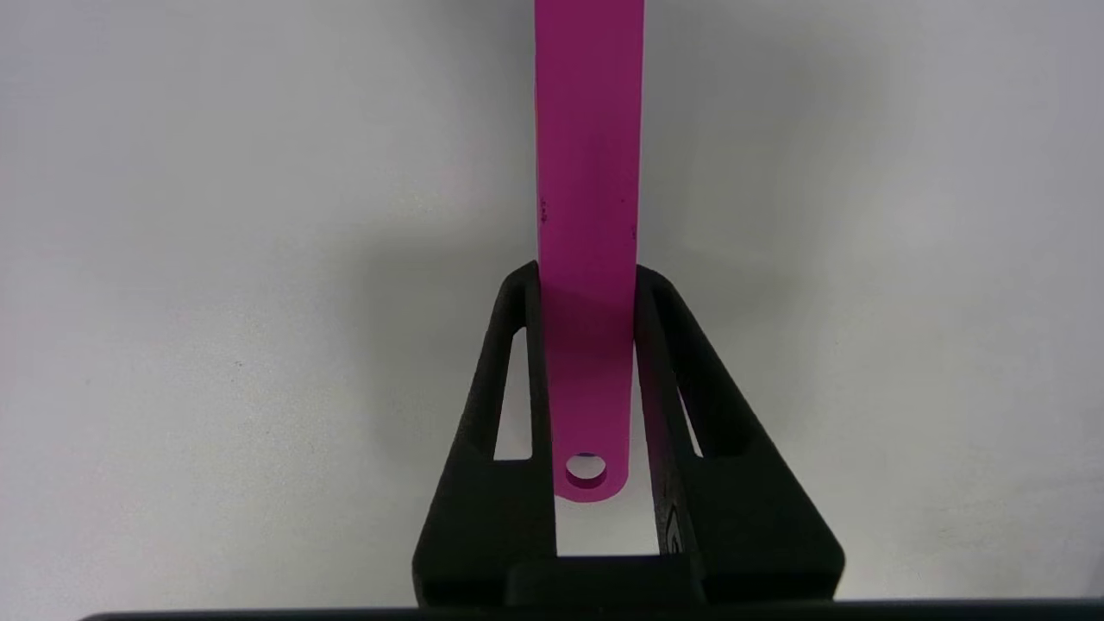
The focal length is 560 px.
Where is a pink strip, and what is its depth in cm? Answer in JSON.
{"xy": [587, 172], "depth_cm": 10.3}
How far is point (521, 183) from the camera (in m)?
0.133
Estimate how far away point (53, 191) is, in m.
0.128
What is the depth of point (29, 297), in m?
0.130
